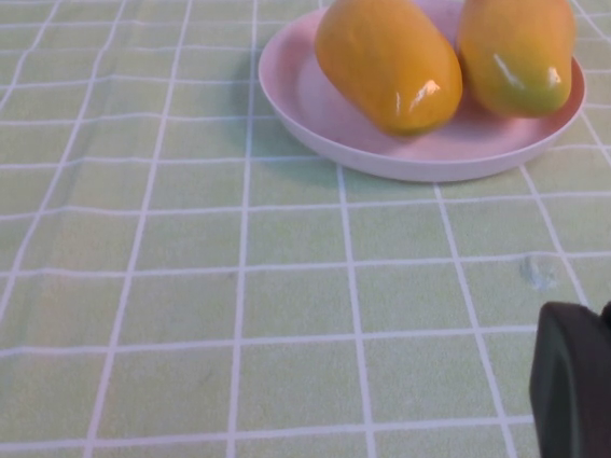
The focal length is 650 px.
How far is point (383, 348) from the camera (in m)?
0.26
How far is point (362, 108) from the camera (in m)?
0.34
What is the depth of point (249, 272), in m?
0.29
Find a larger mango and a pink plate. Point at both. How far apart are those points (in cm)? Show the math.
Larger mango: at (384, 54), depth ≈ 33.0 cm
Pink plate: at (477, 144), depth ≈ 35.4 cm
Gap in the image plane ≈ 6.8 cm
Depth gap = 35.4 − 33.0 = 2.4 cm
Distance = √(gap in the image plane² + depth gap²) = √(6.8² + 2.4²) = 7.2 cm
